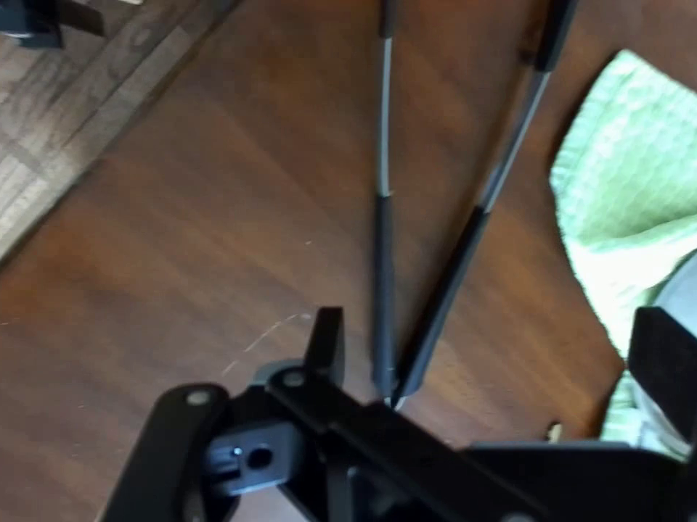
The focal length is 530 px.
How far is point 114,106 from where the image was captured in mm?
1010

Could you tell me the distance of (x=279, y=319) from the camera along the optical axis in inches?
12.72

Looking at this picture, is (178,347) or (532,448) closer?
(532,448)

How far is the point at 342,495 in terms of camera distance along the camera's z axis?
0.10 meters

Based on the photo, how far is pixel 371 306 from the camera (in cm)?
32.4

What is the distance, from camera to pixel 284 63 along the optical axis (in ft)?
0.90

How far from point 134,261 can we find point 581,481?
273 millimetres

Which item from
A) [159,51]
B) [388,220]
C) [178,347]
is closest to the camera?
[388,220]

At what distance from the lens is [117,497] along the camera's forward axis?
3.35 inches

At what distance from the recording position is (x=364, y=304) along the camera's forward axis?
0.32 m

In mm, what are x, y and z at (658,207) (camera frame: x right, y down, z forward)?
(186, -32, 306)

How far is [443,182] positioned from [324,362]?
19.6 cm

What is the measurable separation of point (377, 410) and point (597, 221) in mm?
255

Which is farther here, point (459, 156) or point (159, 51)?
point (159, 51)

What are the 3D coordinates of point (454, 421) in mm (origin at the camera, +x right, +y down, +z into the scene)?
(72, 109, 357)

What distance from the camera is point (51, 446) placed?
34.2 centimetres

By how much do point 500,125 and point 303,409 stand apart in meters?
0.23

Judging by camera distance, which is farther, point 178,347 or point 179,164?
point 178,347

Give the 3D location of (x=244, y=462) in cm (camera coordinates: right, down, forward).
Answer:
(-2.2, 4.3, 11.4)

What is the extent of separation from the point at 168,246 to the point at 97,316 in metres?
0.06

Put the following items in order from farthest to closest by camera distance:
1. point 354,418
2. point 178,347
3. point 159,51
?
point 159,51 → point 178,347 → point 354,418

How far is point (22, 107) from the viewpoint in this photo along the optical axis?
100.1cm
